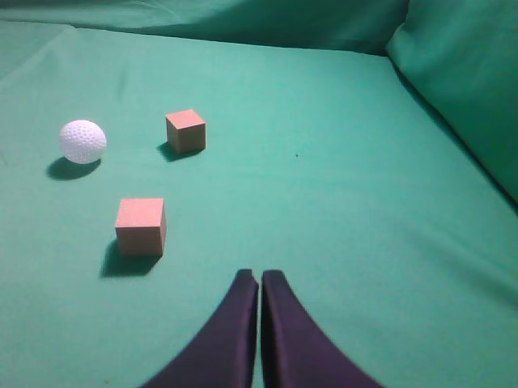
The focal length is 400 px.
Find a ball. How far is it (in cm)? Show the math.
Position in the image: (82, 141)
Opposite edges: (83, 120), (83, 164)
Size in pixels = 164 − 120 = 44 px
Actual size ≈ 4.1 cm
Depth = focal length × actual size / size in pixels = 400 × 4.1 / 44 = 37.3 cm
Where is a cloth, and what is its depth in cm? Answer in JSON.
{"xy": [461, 73], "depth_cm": 45.2}
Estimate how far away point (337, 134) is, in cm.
45.8
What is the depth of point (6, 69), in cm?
52.2
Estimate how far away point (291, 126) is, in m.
0.47
